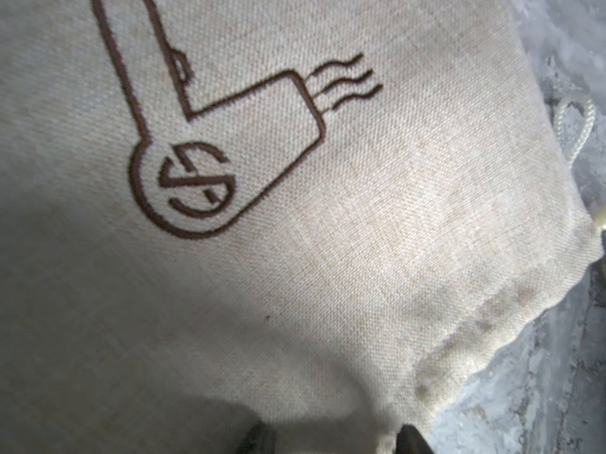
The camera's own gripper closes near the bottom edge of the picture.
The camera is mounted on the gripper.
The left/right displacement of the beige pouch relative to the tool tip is 0.028 m to the left.
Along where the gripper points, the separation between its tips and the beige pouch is 0.019 m.
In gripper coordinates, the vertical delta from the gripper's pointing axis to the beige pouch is 0.062 m up.
